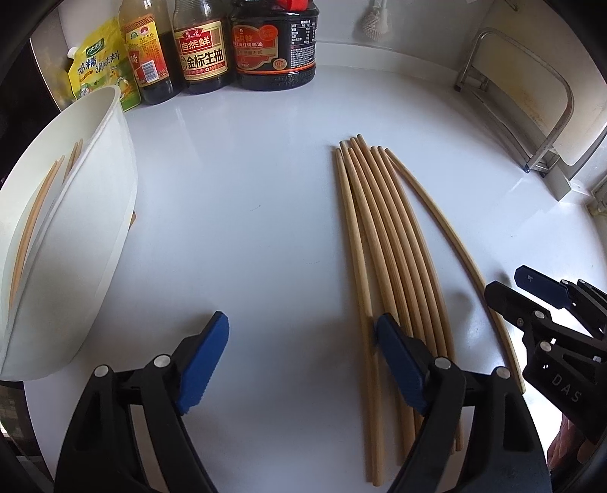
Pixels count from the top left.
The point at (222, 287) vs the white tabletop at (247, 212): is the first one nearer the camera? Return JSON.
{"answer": true}
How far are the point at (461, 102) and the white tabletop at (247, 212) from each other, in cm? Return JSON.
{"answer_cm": 38.8}
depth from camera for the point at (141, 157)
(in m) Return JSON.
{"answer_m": 0.174}
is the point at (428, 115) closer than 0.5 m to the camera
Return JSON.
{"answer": true}
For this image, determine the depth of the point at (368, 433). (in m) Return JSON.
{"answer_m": 0.095}
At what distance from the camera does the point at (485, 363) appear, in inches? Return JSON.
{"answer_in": 4.3}
